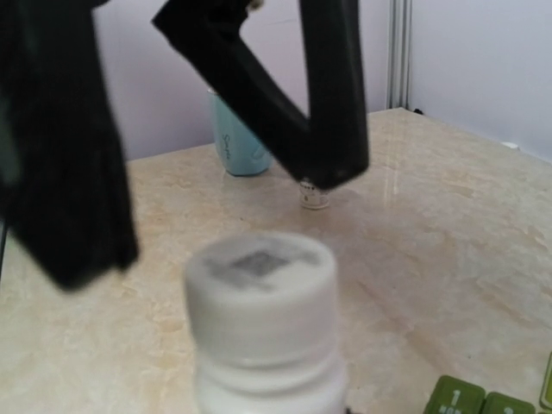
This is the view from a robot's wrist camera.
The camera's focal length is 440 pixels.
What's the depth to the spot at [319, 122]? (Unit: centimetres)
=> 9.9
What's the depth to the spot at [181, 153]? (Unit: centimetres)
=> 66.4
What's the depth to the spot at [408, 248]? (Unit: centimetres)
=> 40.4
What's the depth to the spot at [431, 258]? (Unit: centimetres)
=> 38.8
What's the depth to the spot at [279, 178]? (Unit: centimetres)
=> 56.4
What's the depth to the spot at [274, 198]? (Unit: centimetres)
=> 51.1
